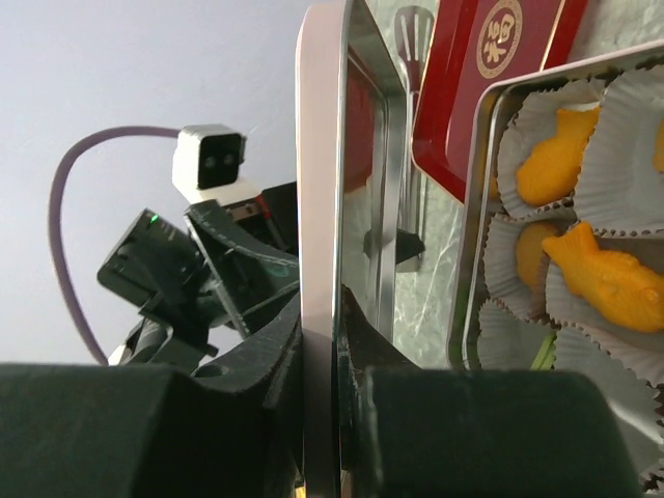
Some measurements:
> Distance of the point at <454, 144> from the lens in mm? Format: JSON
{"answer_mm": 369}
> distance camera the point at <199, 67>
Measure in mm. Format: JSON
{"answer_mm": 642}
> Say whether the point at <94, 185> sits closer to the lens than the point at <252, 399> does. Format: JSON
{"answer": false}
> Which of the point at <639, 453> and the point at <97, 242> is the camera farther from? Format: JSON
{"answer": "point at <97, 242>"}
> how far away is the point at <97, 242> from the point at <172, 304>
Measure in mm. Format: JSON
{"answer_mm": 410}
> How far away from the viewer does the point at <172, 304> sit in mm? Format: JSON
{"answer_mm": 339}
